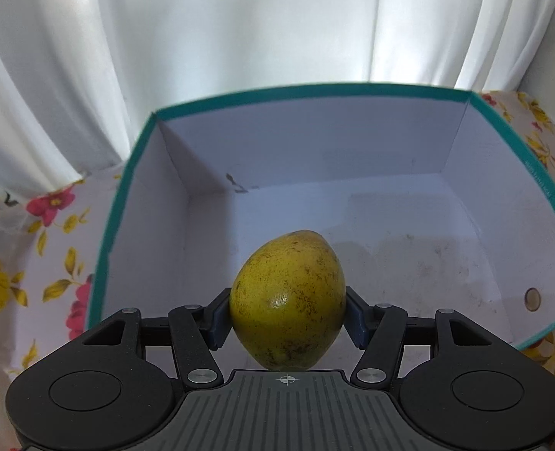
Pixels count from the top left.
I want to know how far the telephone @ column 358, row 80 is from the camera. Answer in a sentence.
I can't spot any telephone.
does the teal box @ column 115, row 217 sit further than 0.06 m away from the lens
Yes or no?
Yes
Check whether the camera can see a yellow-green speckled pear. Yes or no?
Yes
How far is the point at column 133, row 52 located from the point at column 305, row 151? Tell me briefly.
0.204 m
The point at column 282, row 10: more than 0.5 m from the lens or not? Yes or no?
No
